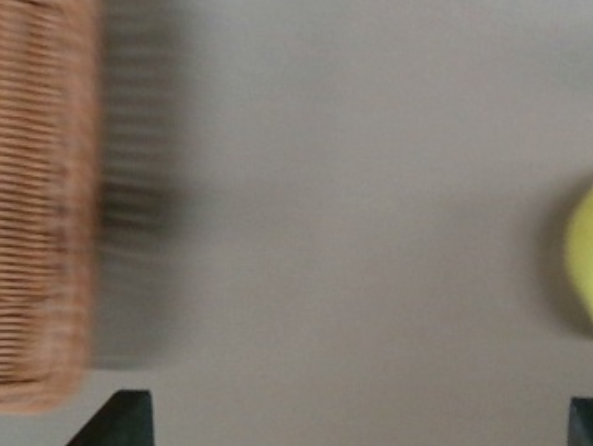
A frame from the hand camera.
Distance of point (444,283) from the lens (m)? Point (444,283) sits about 0.411 meters away.
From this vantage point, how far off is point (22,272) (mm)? About 434 millimeters from the camera.
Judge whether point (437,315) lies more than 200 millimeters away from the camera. yes
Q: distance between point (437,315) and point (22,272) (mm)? approx 241 millimeters
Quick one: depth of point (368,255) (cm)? 41.1 centimeters or so.
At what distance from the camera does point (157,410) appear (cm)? Maybe 45.8 centimeters.
